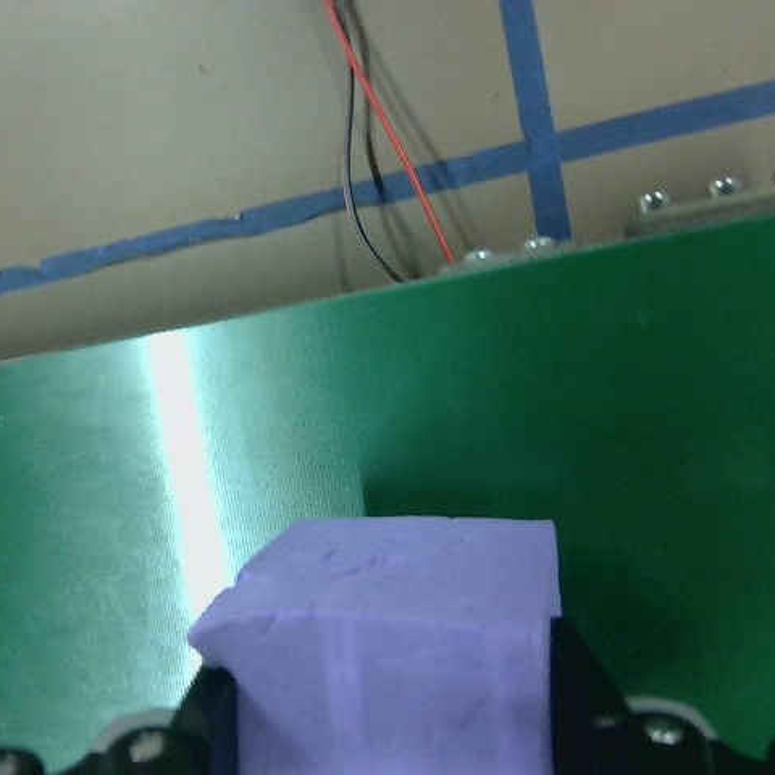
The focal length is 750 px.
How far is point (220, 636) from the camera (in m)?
0.138
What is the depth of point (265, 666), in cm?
13.8
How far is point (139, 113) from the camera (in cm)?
27.9
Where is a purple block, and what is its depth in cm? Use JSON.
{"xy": [383, 645], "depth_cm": 13.5}
